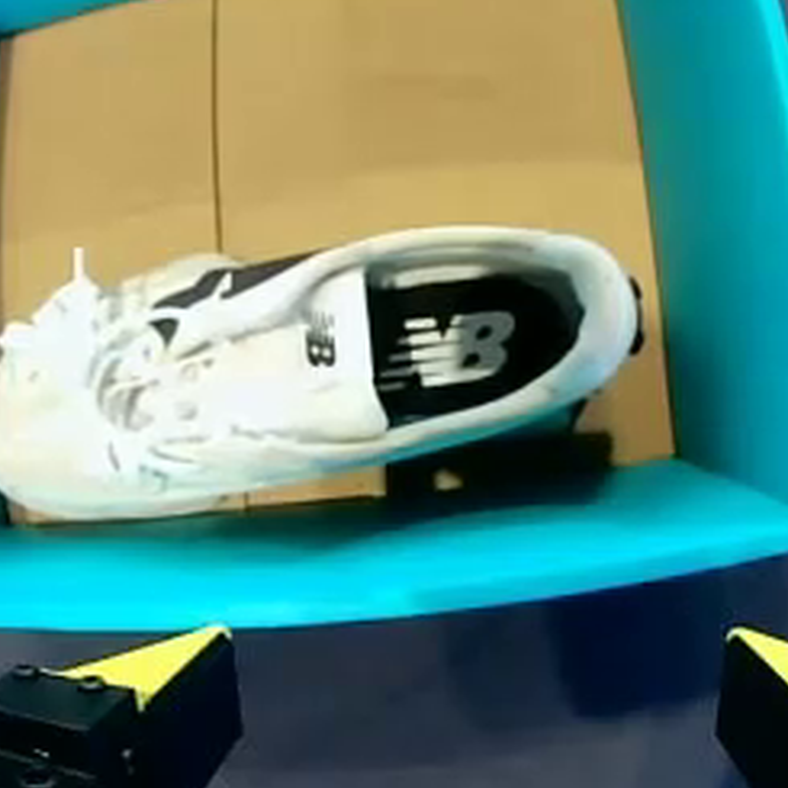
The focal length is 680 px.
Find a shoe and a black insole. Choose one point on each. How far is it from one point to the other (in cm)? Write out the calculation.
Shoe: pixel (175, 394), depth: about 21.8 cm
Black insole: pixel (461, 342), depth: about 26.7 cm
Gap in the image plane: about 10.0 cm
Depth gap = 26.7 - 21.8 = 4.9 cm
Straight-line distance = sqrt(gap in the image plane^2 + depth gap^2) = sqrt(10.0^2 + 4.9^2) = 11.1 cm
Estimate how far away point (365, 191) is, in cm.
30.8
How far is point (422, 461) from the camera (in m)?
0.315
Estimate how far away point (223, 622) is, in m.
0.176
